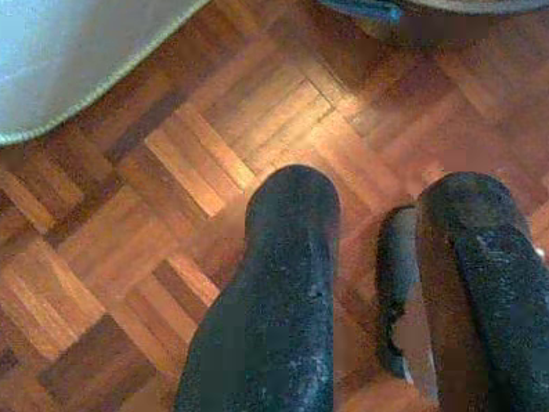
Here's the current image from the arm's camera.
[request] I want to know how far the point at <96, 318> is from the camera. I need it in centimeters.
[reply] 70.9 cm
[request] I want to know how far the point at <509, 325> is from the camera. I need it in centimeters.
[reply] 6.2 cm
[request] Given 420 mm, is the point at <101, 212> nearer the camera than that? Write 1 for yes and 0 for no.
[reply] 0
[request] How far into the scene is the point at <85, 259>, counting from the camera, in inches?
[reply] 27.7 in
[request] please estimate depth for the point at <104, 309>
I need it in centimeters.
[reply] 70.6 cm
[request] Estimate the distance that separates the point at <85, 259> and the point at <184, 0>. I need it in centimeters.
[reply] 32.8 cm
